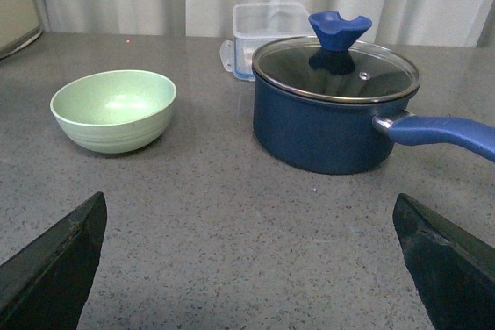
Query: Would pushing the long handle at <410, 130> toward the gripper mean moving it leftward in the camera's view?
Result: Yes
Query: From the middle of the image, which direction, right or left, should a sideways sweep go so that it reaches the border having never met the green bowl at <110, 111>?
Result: Right
